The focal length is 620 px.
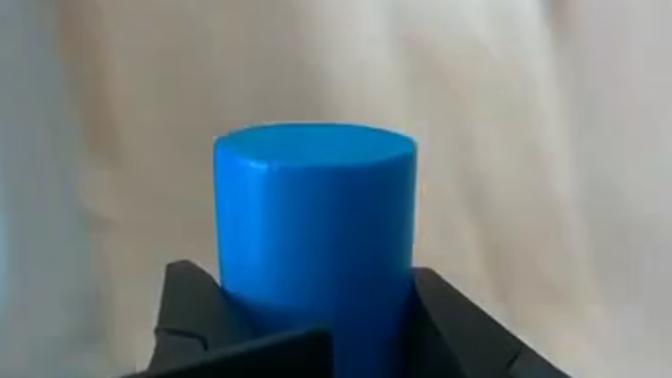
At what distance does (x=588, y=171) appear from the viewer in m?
0.175

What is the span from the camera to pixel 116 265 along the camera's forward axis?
19.2cm

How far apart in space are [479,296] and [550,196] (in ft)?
0.115

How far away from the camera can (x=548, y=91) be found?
17.5cm

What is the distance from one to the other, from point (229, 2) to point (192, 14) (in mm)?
12

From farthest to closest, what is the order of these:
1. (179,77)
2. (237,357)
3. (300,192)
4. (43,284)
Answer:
(179,77) > (43,284) > (300,192) > (237,357)

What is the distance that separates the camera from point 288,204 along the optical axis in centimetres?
8.0

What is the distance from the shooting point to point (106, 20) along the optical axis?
188 mm

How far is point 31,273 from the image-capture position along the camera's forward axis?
160 mm

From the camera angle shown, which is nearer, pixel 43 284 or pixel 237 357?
pixel 237 357

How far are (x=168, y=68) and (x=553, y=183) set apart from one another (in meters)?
0.118

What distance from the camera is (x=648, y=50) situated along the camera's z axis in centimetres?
17.2

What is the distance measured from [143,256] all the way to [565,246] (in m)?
0.126

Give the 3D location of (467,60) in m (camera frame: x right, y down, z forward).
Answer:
(0.037, -0.037, 0.177)

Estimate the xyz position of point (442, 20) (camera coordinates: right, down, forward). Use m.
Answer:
(0.030, -0.048, 0.177)

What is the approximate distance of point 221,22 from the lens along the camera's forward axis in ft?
0.605

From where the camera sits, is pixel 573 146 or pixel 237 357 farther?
pixel 573 146

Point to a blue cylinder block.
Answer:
[317,200]
